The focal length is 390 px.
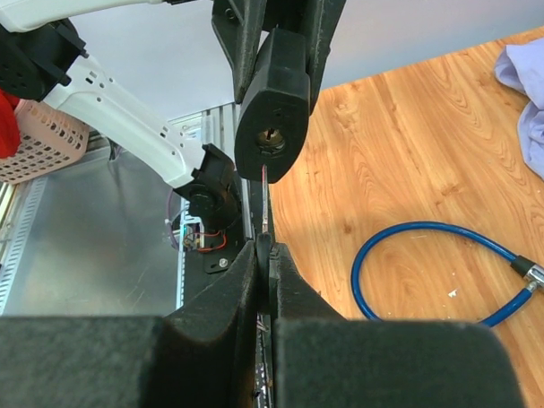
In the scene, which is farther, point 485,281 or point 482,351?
point 485,281

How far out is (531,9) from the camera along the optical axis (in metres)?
0.736

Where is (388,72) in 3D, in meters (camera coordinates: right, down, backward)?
(0.239, -0.271, -0.780)

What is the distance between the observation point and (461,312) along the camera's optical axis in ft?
1.578

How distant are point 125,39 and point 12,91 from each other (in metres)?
0.350

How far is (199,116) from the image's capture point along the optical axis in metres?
0.863

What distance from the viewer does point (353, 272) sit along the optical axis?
543 mm

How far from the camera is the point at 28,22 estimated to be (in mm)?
361

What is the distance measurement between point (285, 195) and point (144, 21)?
15.99 inches

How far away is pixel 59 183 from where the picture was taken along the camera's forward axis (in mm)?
858

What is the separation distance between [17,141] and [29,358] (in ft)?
2.713

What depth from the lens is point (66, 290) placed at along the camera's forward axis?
67.8cm

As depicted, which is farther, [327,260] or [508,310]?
[327,260]

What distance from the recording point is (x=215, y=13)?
228 millimetres

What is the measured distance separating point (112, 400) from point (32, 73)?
1.505 feet

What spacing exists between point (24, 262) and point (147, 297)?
30.3 cm

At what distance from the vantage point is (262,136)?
0.170 m

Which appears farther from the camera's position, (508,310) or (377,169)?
(377,169)

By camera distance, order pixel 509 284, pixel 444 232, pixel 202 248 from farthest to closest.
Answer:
pixel 202 248 → pixel 444 232 → pixel 509 284

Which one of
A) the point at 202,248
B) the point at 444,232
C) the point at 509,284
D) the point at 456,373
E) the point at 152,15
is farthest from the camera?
the point at 152,15

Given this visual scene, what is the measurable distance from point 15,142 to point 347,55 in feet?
2.144

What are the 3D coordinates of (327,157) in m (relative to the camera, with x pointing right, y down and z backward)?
(0.101, -0.084, -0.693)

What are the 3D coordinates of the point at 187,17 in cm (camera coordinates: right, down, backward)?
(-15.3, -34.0, -70.2)
